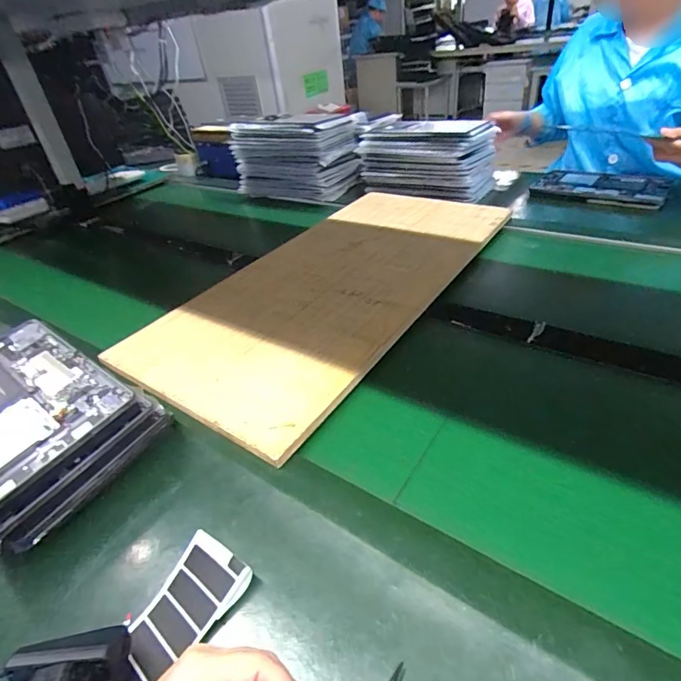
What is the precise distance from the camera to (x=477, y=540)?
1.175 ft

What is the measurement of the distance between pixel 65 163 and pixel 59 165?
0.048 ft

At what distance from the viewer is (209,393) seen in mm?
505

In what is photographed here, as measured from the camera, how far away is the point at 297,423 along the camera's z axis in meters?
0.449

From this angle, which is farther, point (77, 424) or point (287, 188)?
point (287, 188)

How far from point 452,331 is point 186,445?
37.4 centimetres

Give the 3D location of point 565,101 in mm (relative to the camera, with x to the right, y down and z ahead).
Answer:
(578, -615, 1082)

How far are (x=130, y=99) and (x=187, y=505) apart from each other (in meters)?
1.249

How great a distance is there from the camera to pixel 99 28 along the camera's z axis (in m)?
1.086

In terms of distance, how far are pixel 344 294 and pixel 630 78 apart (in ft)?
2.868

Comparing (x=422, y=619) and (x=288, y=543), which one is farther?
(x=288, y=543)

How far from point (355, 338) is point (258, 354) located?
0.132 metres

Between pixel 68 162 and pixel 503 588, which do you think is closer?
pixel 503 588

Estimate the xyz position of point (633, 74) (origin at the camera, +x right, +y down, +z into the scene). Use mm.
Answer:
(654, -592, 939)

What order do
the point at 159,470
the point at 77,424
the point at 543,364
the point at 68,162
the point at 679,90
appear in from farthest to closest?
the point at 68,162 > the point at 679,90 > the point at 543,364 > the point at 159,470 > the point at 77,424

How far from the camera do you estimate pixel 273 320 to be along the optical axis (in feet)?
2.000

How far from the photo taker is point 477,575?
12.76 inches

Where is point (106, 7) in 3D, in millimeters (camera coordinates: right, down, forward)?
(-579, -824, 1043)

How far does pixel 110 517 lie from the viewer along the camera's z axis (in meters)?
0.419

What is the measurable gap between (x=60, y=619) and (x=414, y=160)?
3.112 ft

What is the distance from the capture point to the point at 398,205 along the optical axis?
0.945 m

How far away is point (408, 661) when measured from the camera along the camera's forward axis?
29.2cm

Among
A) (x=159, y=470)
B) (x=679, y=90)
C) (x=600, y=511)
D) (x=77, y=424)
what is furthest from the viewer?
(x=679, y=90)
